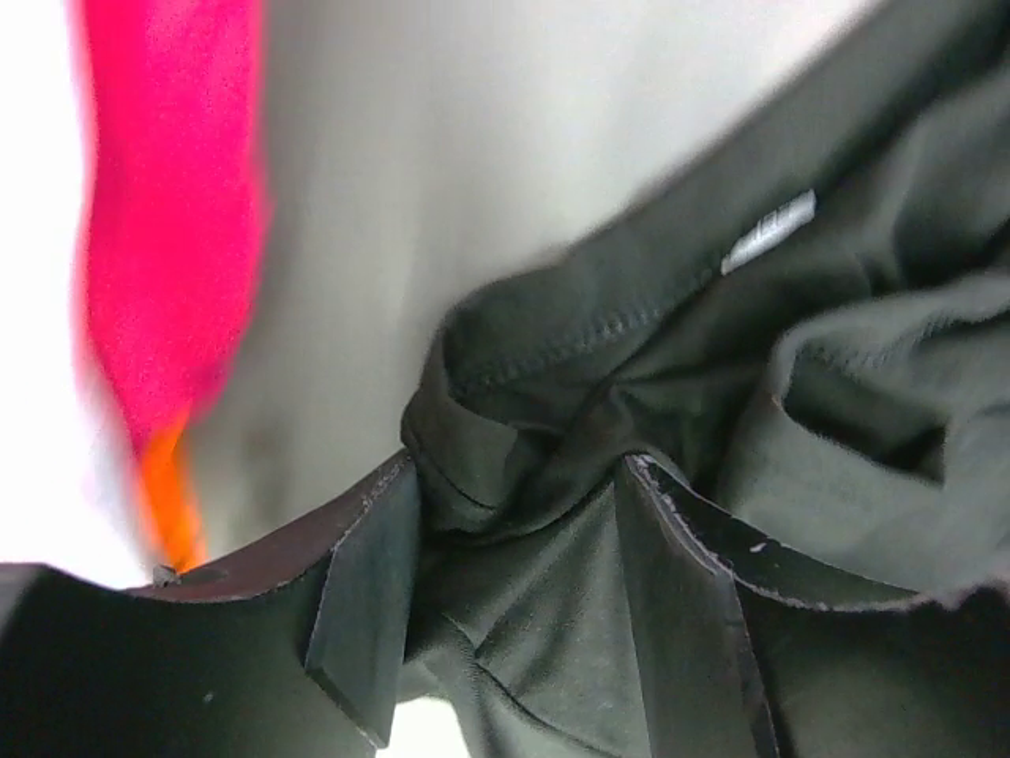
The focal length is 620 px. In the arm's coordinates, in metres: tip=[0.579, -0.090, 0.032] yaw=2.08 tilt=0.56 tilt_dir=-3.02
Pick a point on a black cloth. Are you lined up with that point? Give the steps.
Black cloth: pixel (811, 394)
Going straight down, the gripper lands at: (517, 459)
Error right in the picture ≈ 0.068 m
Error up in the picture ≈ 0.016 m
Picture right, in the arm's axes = (cos(yaw), sin(yaw)) = (cos(2.08), sin(2.08)) = (-0.487, 0.873)
Picture up, in the arm's axes = (-sin(yaw), cos(yaw)) = (-0.873, -0.487)
Move = error right * picture right + error up * picture up = 0.068 * (-0.487, 0.873) + 0.016 * (-0.873, -0.487) = (-0.047, 0.052) m
New position = tip + move = (0.579, -0.090) + (-0.047, 0.052) = (0.532, -0.038) m
Length of the move = sqrt((-0.047)^2 + 0.052^2) = 0.070 m
Lined up (within 0.02 m)? 0.070 >= 0.02, so no
